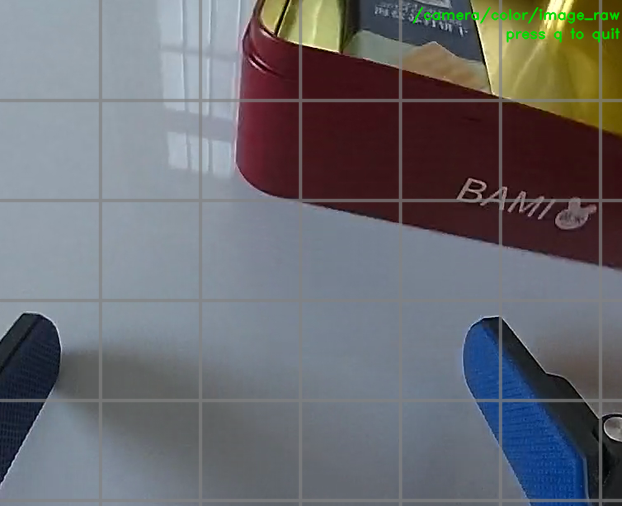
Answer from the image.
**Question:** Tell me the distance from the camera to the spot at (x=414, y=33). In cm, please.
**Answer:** 17.4 cm

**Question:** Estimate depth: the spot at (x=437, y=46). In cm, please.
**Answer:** 17.2 cm

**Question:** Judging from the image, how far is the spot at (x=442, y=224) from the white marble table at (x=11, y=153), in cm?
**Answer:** 13.8 cm

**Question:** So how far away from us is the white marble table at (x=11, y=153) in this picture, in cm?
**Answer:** 14.1 cm

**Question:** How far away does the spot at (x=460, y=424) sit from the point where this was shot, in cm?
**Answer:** 12.2 cm

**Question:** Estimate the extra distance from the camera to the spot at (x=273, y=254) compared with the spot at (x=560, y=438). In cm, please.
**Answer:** 6.4 cm

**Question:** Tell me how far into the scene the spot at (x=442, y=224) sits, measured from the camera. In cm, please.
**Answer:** 14.7 cm

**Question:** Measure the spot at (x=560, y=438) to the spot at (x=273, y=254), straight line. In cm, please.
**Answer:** 8.9 cm

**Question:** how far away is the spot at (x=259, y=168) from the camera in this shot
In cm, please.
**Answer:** 14.2 cm

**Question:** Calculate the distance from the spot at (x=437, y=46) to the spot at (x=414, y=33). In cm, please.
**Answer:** 1.0 cm

